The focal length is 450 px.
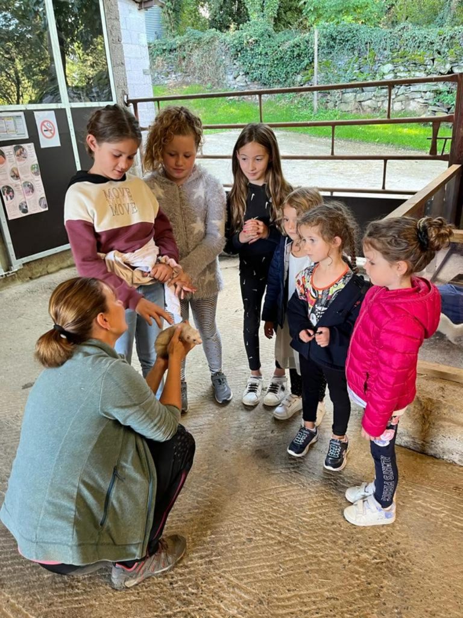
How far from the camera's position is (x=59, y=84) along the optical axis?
13.4 feet

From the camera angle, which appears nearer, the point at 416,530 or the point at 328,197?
the point at 416,530

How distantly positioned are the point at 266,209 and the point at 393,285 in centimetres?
81

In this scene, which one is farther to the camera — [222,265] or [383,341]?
[222,265]

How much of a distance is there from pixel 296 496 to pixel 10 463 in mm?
1225

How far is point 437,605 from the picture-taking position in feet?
4.15

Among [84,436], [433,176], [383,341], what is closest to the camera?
[84,436]

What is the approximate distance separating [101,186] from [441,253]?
147 cm

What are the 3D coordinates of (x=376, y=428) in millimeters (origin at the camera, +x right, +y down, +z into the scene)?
(439, 361, 1354)

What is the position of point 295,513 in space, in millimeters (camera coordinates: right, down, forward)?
(227, 727, 1592)

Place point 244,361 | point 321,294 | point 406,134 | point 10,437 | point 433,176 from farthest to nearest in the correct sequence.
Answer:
1. point 406,134
2. point 433,176
3. point 244,361
4. point 10,437
5. point 321,294

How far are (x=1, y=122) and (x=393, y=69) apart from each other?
42.5ft

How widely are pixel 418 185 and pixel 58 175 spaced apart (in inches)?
197

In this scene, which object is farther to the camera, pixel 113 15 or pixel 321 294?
pixel 113 15

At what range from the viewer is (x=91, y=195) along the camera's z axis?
60.2 inches

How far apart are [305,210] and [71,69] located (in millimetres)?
3576

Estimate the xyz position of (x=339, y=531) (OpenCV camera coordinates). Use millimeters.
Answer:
(363, 751, 1507)

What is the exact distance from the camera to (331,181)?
736cm

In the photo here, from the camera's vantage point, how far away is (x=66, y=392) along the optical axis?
3.52 feet

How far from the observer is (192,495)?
1.71 metres

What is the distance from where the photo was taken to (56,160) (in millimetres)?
4133

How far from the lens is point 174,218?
6.25ft

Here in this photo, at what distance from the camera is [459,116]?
3137 mm
